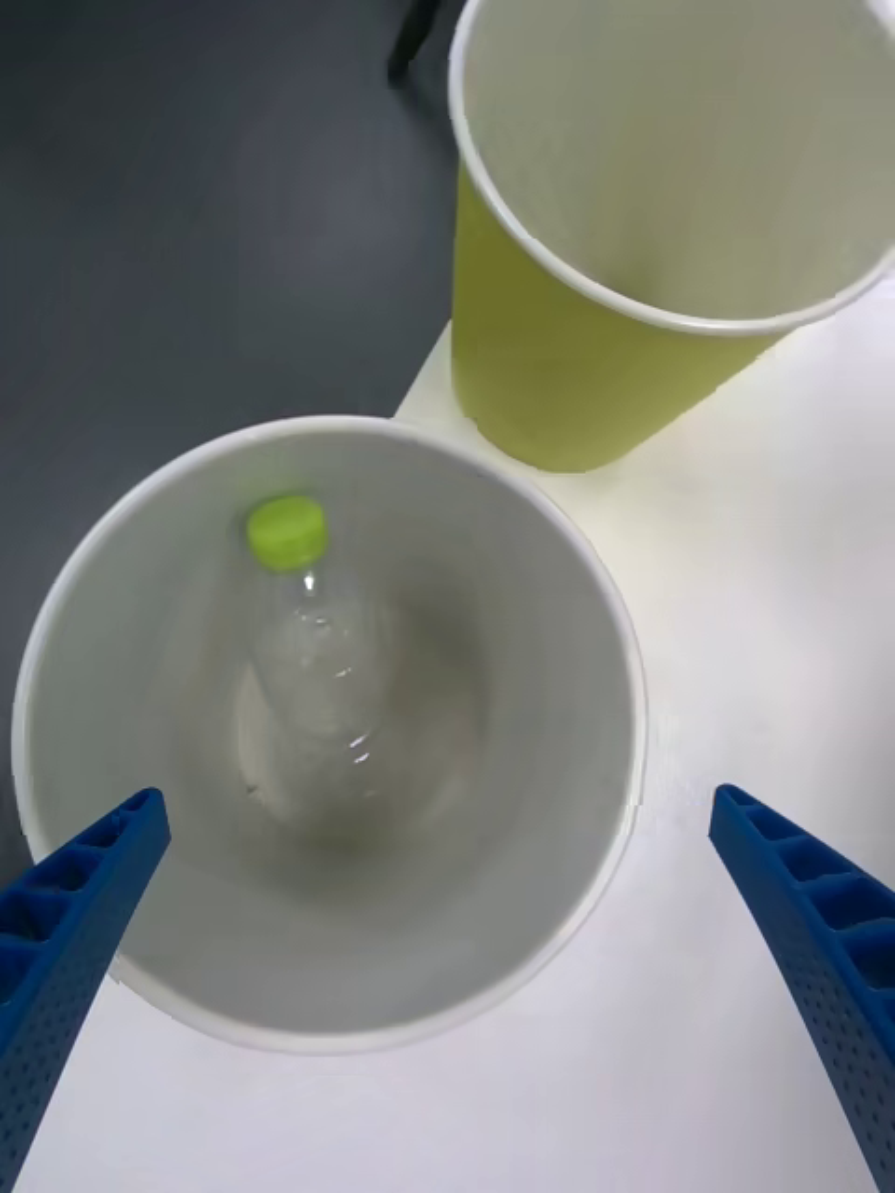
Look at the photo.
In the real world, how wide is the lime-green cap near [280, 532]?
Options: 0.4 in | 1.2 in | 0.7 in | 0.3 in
1.2 in
